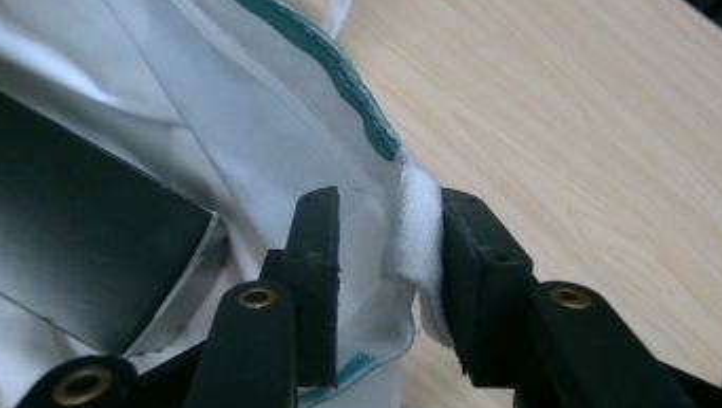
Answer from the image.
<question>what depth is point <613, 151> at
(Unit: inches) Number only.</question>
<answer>10</answer>
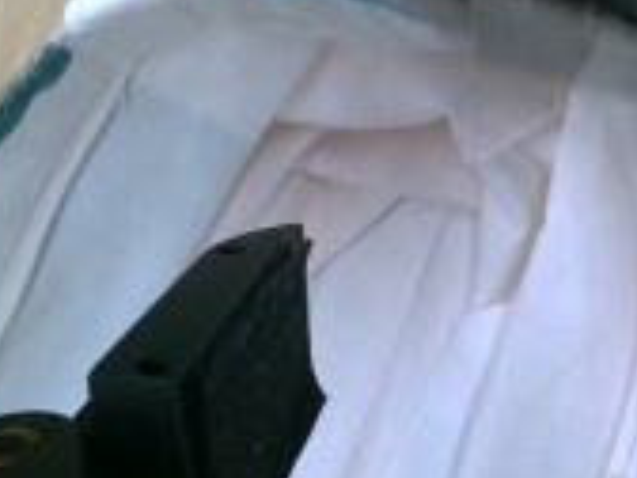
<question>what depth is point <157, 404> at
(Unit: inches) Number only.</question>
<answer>3</answer>
